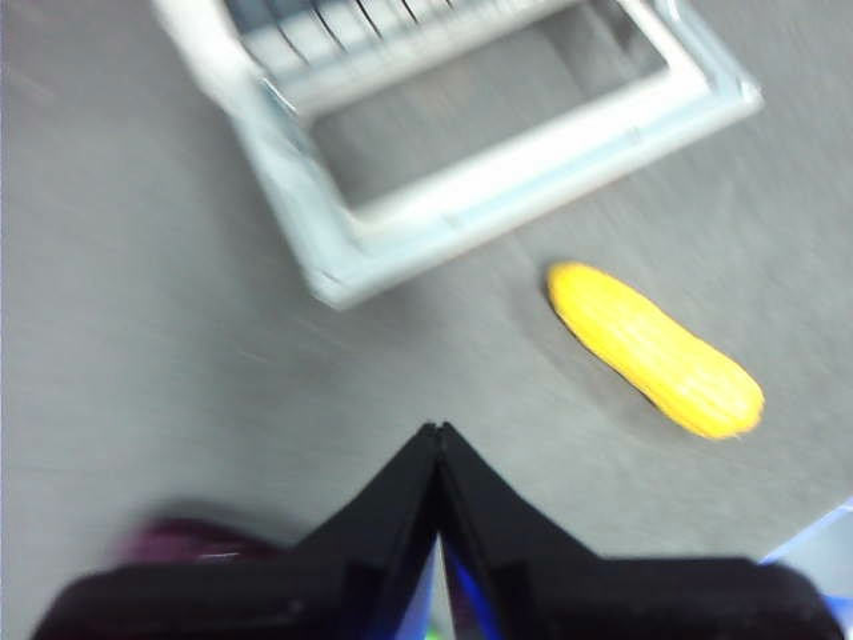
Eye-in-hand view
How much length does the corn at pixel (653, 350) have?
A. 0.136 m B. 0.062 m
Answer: A
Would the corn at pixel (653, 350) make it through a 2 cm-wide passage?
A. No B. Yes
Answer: A
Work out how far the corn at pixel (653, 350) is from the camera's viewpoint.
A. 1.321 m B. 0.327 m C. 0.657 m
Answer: B
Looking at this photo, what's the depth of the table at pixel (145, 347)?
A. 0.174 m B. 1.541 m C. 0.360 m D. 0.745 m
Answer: C
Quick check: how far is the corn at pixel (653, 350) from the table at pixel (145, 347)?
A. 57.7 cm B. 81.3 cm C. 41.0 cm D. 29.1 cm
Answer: D
